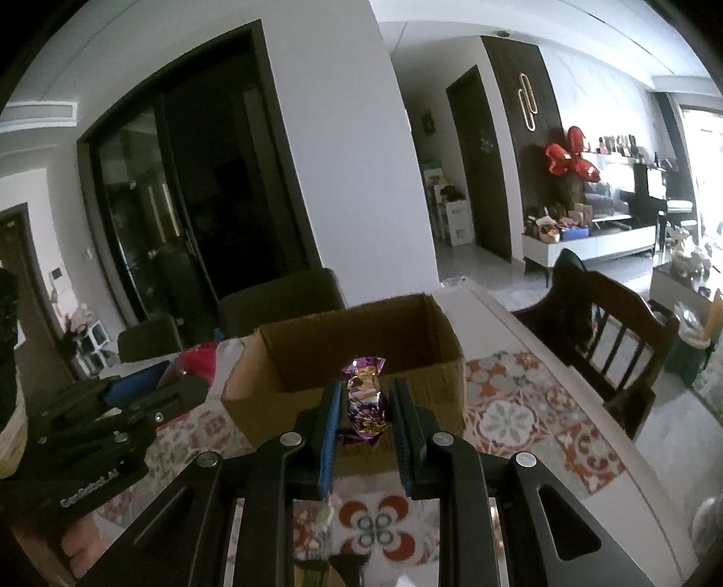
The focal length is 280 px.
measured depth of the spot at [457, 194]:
133.6 inches
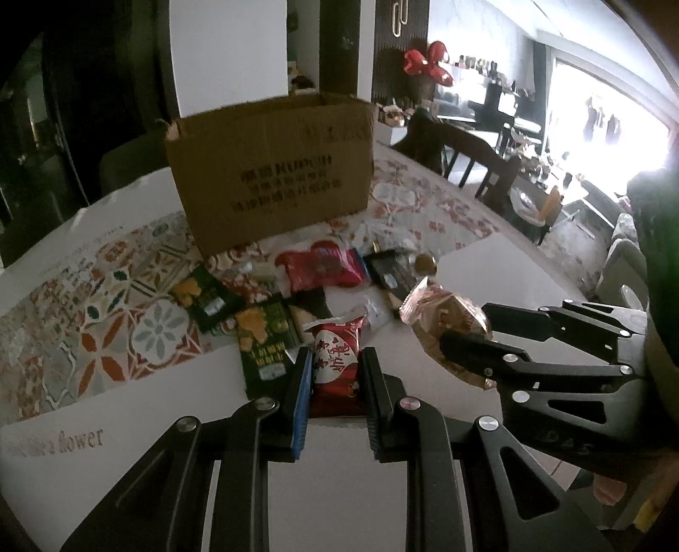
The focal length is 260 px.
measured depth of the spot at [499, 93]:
88.1 inches
